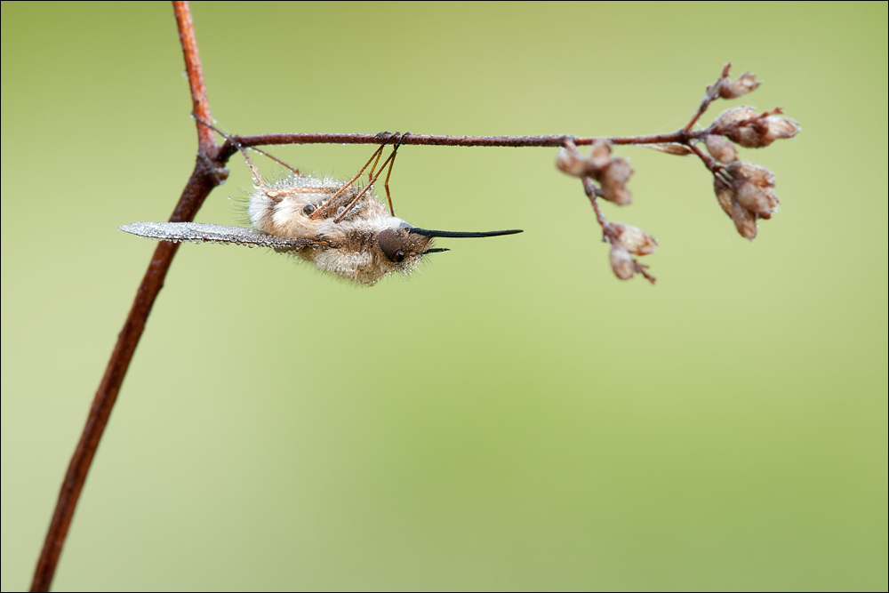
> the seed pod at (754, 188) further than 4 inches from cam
no
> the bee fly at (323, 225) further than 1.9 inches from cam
yes
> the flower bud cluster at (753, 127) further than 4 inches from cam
no
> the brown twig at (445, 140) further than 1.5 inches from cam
yes
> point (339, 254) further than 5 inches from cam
no
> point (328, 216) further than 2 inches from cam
yes
